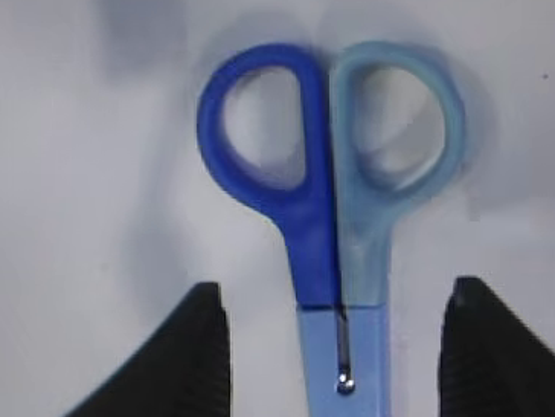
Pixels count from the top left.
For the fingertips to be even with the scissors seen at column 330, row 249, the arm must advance 3.0 centimetres.
